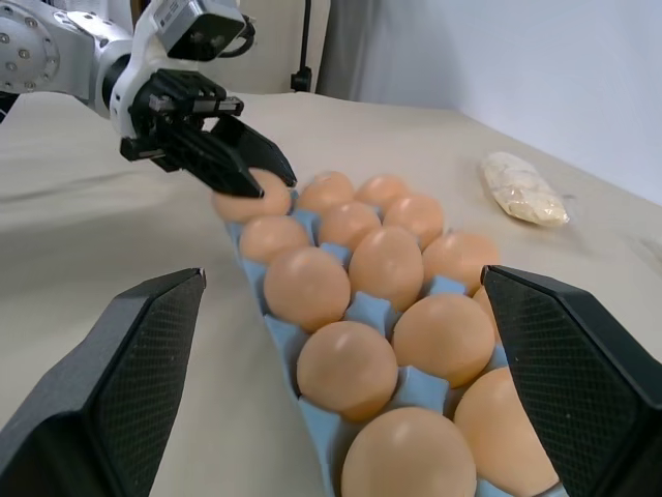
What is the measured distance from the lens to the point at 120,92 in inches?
10.10

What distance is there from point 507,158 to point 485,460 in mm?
449

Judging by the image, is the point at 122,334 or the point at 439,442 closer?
the point at 122,334

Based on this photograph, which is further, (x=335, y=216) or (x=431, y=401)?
(x=335, y=216)

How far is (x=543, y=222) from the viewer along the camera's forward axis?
1.359ft

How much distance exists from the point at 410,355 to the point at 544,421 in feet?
0.365

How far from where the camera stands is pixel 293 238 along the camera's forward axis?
0.776ft

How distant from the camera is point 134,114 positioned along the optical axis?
0.846 feet

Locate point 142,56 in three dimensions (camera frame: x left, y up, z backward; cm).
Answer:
(11.3, 11.7, -25.0)

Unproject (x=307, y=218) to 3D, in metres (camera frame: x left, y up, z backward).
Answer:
(0.012, 0.018, -0.268)

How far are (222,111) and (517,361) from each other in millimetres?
257

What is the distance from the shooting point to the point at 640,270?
37.3cm

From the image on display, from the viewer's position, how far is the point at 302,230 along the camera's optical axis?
247 mm

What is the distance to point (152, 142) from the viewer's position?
0.862ft

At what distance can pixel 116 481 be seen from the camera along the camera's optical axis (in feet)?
0.198

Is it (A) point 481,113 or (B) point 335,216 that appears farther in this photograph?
(A) point 481,113

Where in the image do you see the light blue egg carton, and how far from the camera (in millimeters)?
(367, 312), 206 millimeters

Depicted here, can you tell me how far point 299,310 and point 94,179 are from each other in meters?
0.284
